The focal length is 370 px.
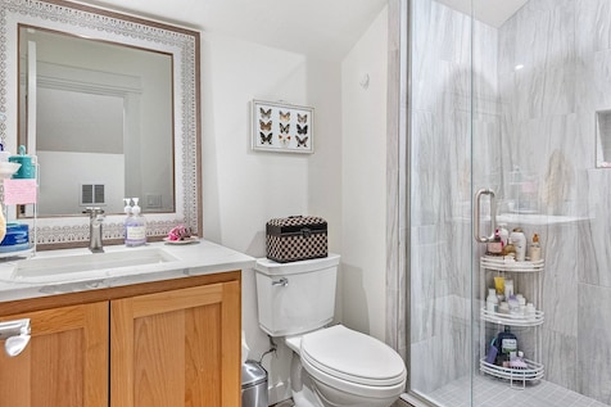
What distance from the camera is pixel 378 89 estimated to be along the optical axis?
2.03m

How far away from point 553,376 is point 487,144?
129 cm

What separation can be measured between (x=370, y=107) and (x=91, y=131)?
1419mm

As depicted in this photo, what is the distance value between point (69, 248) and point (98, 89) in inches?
27.5

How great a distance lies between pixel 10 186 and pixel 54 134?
0.31 m

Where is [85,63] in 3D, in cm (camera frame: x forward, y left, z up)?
(153, 96, 61)

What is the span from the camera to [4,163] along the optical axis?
1.19 m

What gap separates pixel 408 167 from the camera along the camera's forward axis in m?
1.97

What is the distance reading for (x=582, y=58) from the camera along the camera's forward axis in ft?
6.35

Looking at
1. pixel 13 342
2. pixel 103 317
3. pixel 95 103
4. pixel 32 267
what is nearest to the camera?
pixel 13 342

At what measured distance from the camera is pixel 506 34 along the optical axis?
209cm

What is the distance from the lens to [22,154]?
134 cm

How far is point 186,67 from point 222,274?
1.06 m

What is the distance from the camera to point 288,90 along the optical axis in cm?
208

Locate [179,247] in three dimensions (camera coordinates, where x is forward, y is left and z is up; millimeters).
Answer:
(1583, 552, -188)

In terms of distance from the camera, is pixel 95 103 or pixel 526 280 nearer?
pixel 95 103

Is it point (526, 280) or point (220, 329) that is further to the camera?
point (526, 280)

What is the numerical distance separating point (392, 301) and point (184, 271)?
1191mm

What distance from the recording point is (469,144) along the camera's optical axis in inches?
76.1

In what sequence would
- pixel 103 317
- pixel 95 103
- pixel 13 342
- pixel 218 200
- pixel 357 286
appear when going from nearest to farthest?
pixel 13 342 < pixel 103 317 < pixel 95 103 < pixel 218 200 < pixel 357 286

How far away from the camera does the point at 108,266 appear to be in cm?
144

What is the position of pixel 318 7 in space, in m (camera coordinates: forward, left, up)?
(1.89, -0.07, 1.02)
